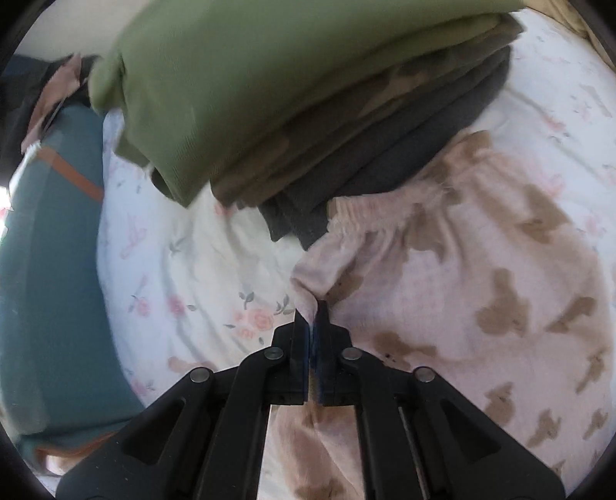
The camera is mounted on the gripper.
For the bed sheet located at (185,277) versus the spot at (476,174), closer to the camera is the spot at (476,174).
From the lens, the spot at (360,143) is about 4.4 inches away.
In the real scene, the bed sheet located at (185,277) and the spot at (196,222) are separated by 1.9 inches, point to point.
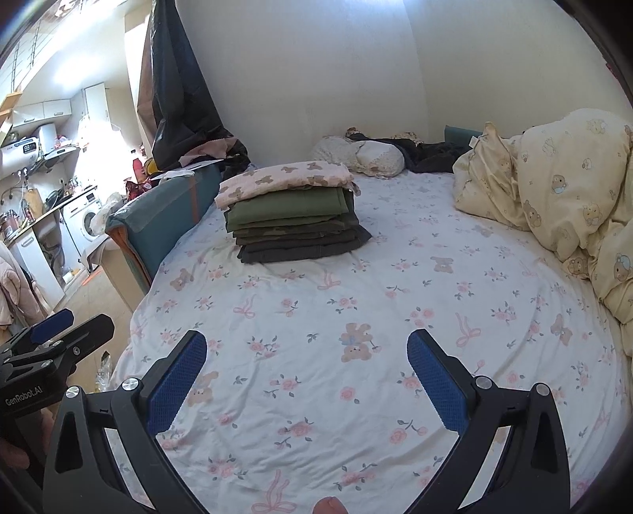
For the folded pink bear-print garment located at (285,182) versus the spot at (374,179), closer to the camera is the folded pink bear-print garment located at (285,182).
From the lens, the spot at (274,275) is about 20.8 inches away.
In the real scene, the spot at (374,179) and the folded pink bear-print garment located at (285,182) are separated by 26.4 inches, point to point.
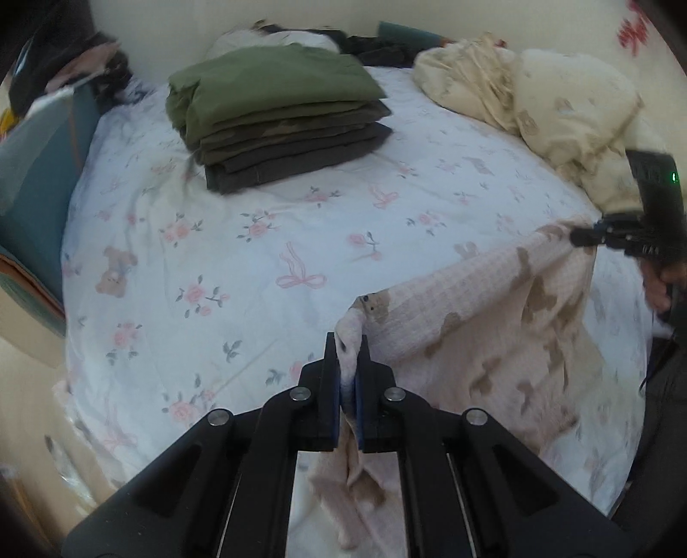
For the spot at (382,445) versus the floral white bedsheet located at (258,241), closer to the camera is the spot at (382,445).
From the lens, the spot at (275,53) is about 10.4 inches away.
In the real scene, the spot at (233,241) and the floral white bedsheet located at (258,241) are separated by 1.1 inches, point to point.
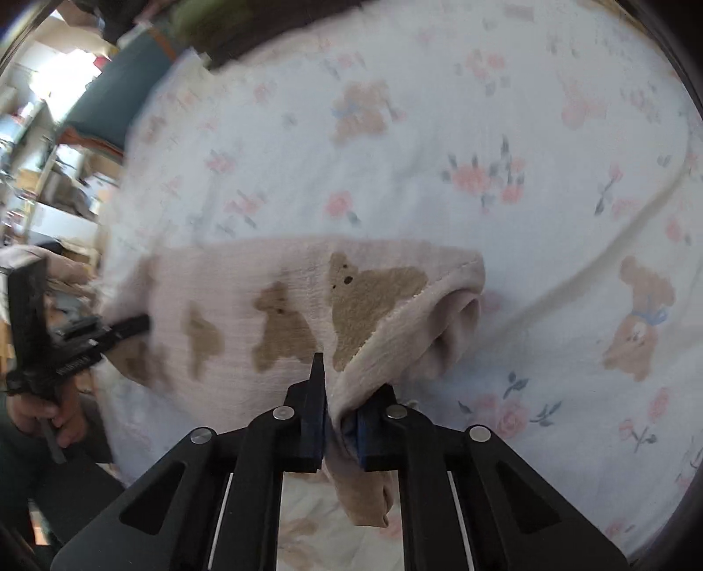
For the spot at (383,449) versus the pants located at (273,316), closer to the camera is the spot at (383,449).
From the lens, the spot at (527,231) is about 4.6 inches away.
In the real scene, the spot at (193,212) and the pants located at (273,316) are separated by 6.2 inches, point to point.
